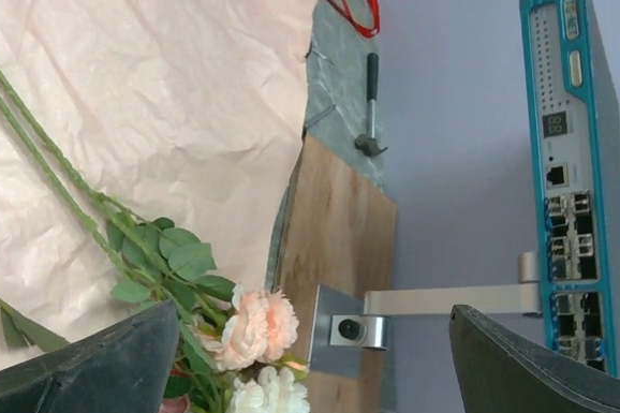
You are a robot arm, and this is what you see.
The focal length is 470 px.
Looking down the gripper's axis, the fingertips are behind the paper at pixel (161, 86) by 294 mm.
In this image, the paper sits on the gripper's left.
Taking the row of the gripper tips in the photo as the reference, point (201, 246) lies above it.
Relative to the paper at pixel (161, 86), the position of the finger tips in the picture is lower.
